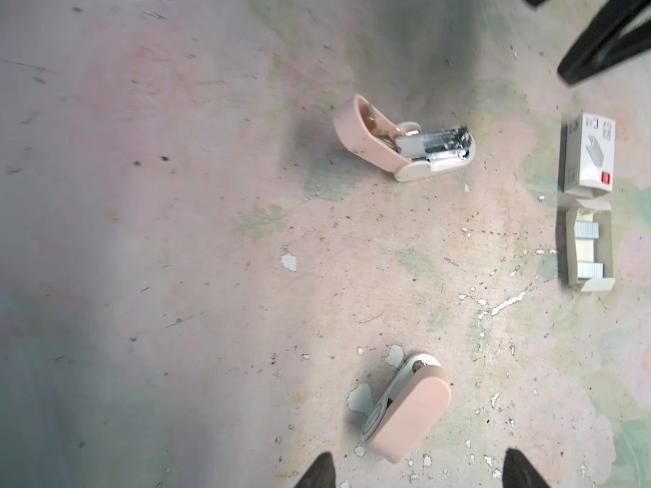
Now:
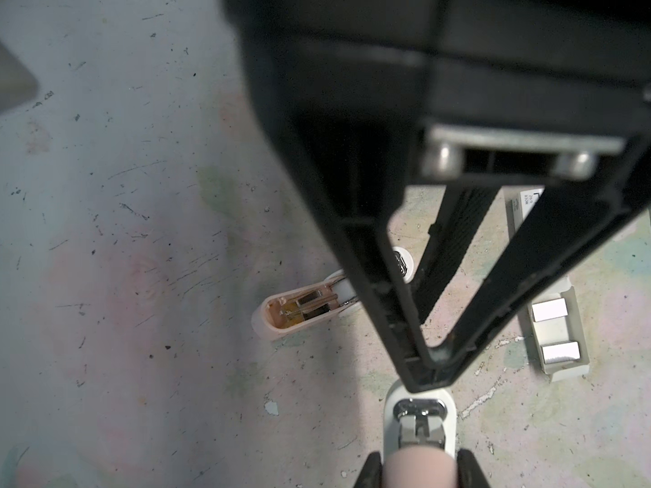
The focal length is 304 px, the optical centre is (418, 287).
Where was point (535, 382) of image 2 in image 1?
[560, 294]
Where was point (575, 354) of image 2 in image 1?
[599, 274]
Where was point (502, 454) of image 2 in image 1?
[521, 355]
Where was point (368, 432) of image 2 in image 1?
[395, 310]
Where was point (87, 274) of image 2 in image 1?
[59, 35]
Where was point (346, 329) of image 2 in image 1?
[392, 198]
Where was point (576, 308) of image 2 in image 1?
[608, 232]
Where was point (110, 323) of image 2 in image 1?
[83, 107]
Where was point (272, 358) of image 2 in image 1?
[302, 207]
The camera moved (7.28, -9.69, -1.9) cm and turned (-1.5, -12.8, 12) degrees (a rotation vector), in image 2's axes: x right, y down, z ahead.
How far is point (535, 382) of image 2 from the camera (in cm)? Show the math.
Match in image 1: (560, 294)
Lens distortion: small, but non-square pixels can throw off triangulation
Depth ≈ 23.1 cm
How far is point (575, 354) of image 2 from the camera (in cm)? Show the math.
Match in image 1: (599, 274)
Lens distortion: small
Corrected for the turn = (599, 274) rotated by (1.5, 12.8, -12) degrees = (698, 211)
Disparity in y = 211 - 354 = -143 px
Pixels from centre = 211 - 287 = -76 px
Depth = (focal length * move down - pixels from centre * move ahead) / disparity = (304 * (-9.69) - (-76) * (-1.9)) / (-143) = (-2945.76 - 144.4) / (-143) = -3090.16 / (-143) = 21.6 cm
